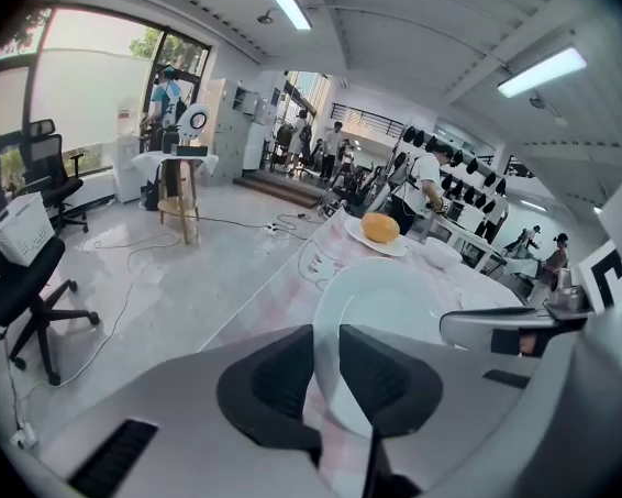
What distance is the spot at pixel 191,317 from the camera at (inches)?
Around 32.3 inches.
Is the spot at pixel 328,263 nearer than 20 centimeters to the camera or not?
No.
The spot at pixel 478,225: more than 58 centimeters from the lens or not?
Yes.
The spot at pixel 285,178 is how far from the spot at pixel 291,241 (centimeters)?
Around 241.9 centimeters.
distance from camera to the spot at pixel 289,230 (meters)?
Around 2.046 meters.
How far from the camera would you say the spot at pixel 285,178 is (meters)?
Around 3.672 meters.
